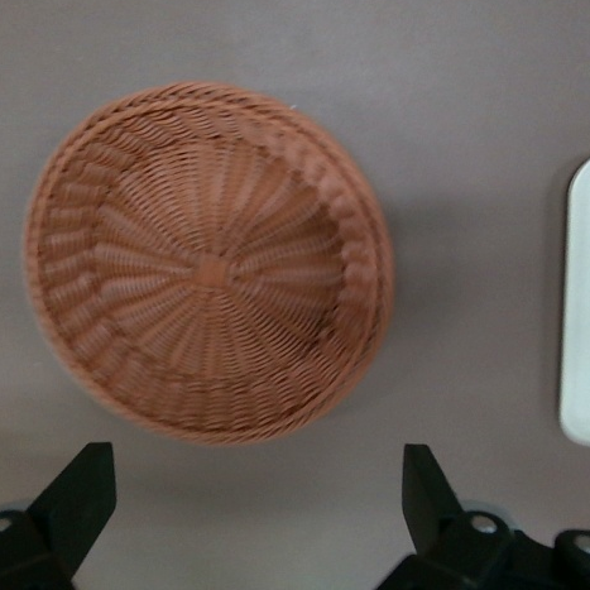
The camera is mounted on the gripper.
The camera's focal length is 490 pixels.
<question>Compute the lateral displacement of the round reddish-brown wicker basket at x=207, y=260 from the center of the fingertips. Use millimeters. Roughly is fine. Spell it out.</question>
<answer>Left: sixty-five millimetres</answer>
<question>The round reddish-brown wicker basket at x=207, y=260: how far in front of the fingers, along the direction the hand points? Use millimeters. Roughly is fine. Spell it out.</question>
<answer>Two hundred sixty-eight millimetres</answer>
<question>For the gripper to line up with the round reddish-brown wicker basket at x=207, y=260, what vertical move in the gripper's own frame is needed? Use millimeters. Roughly is fine. Spell it out.</question>
<answer>Up: thirty-seven millimetres</answer>
